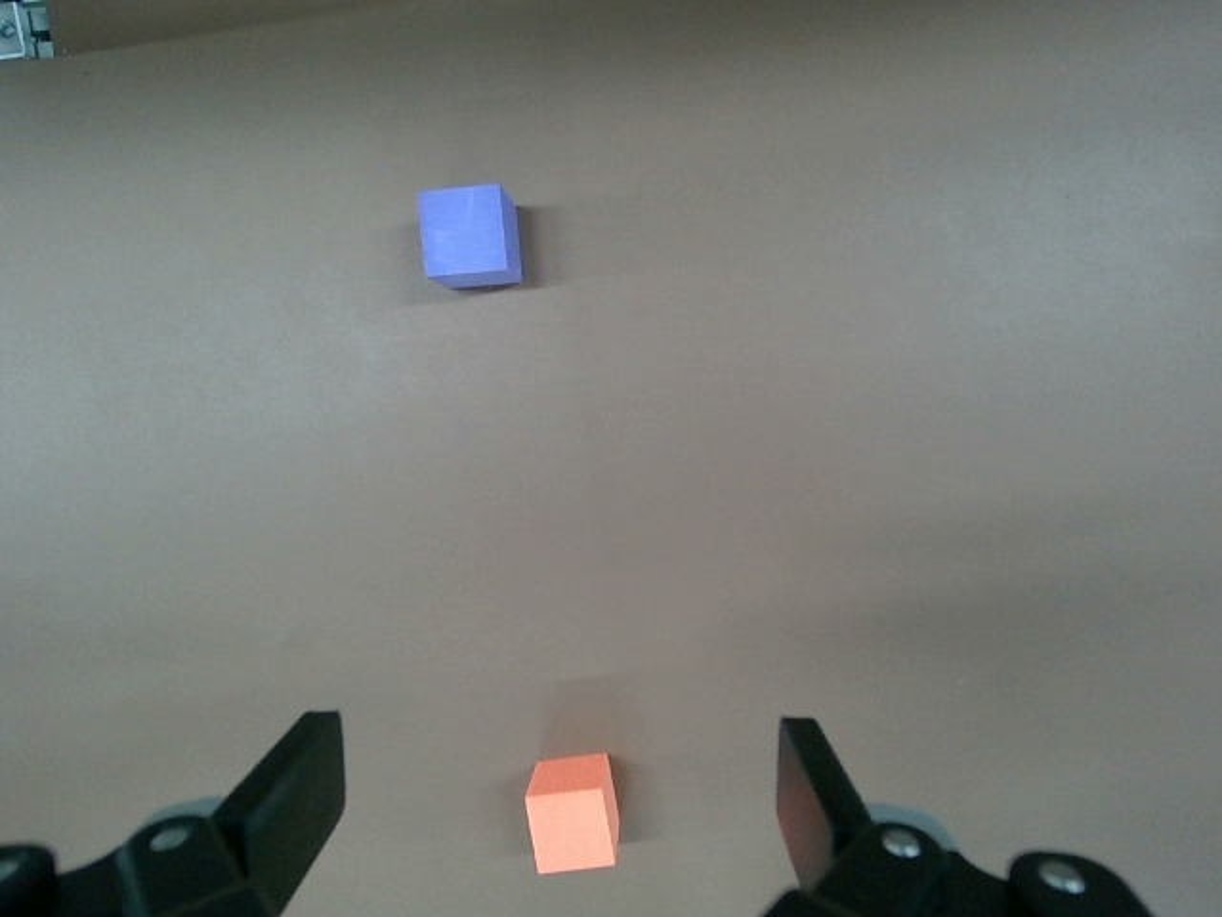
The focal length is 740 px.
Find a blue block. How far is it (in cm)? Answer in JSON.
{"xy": [468, 224], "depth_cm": 51.3}
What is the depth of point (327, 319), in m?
0.586
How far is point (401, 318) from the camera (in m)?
0.583
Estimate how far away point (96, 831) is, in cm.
63.9
